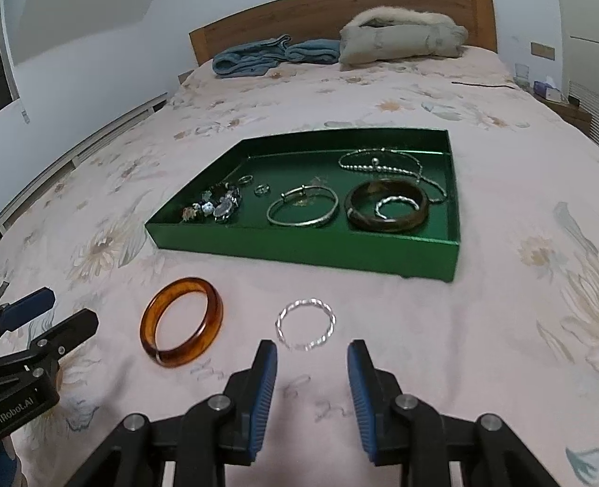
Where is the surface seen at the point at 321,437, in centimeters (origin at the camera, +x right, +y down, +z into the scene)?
(1.0, 9.8, 12.2)

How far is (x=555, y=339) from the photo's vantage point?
4.56 inches

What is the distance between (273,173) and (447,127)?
0.285 metres

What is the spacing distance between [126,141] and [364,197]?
1.212m

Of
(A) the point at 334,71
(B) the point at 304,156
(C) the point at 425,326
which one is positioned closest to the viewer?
(C) the point at 425,326

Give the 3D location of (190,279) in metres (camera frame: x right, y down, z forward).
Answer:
(-0.089, 0.028, 0.223)

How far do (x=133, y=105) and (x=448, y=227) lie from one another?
2274 mm

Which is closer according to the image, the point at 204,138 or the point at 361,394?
the point at 361,394

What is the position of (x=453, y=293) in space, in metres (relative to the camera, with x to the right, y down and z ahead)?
(0.101, 0.031, 0.169)

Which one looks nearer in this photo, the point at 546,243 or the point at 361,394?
the point at 361,394

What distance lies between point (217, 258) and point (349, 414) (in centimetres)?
17.7

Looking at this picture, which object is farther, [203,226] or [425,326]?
[203,226]

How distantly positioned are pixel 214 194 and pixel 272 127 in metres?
0.252

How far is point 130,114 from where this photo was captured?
5.609ft

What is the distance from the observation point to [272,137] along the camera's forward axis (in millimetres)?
405

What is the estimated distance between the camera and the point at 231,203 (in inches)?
12.10

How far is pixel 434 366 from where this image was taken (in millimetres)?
136

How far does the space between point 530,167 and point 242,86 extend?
1.282 metres

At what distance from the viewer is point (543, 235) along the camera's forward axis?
178 millimetres

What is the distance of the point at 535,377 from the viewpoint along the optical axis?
107 mm

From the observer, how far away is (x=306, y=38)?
1.372m

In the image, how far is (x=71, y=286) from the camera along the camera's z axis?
0.285 meters

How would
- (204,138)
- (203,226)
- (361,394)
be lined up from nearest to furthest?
(361,394) → (203,226) → (204,138)
